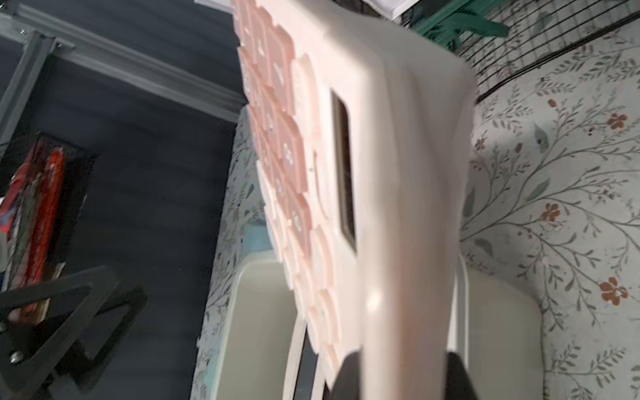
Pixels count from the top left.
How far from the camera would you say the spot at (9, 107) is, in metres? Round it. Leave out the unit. 0.83
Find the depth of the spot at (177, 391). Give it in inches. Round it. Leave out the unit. 35
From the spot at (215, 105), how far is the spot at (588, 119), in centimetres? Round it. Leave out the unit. 83
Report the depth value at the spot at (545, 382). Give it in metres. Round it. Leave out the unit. 0.34
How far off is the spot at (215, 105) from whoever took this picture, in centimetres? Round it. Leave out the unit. 101
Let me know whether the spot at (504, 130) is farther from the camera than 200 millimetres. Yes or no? yes
